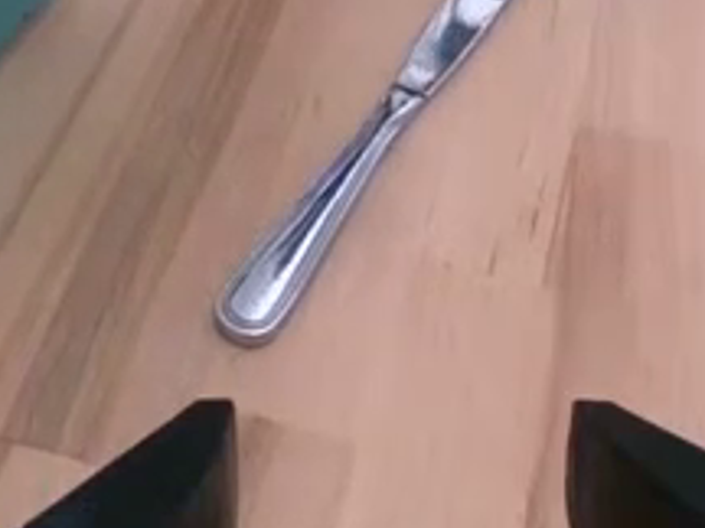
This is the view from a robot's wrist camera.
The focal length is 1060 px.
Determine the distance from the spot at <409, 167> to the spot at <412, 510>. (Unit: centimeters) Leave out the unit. 11.5
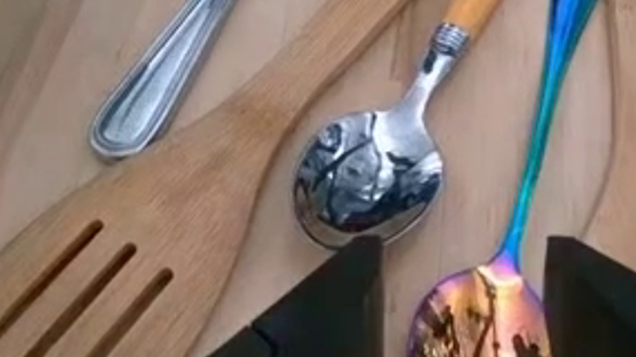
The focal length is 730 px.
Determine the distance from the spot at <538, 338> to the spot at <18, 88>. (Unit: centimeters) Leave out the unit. 17.2
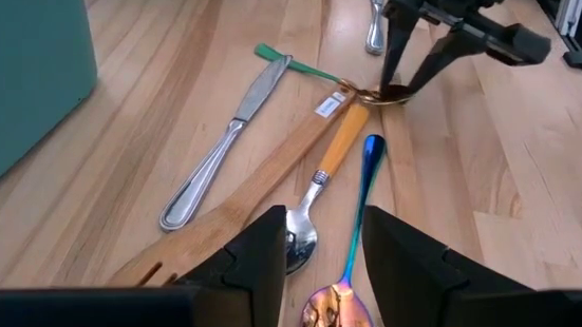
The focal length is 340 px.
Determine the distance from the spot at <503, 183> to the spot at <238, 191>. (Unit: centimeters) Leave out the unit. 22.4
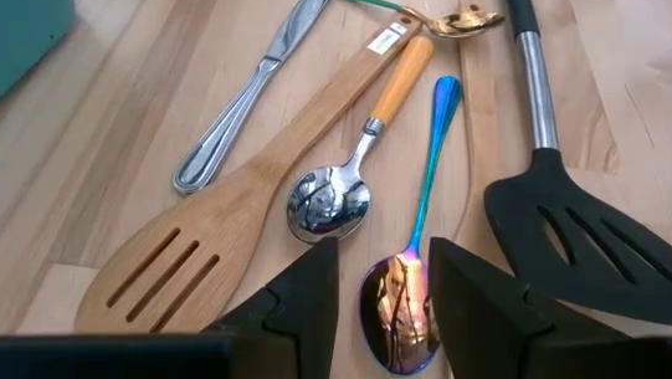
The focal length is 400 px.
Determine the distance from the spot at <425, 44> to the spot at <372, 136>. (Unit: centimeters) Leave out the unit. 9.6
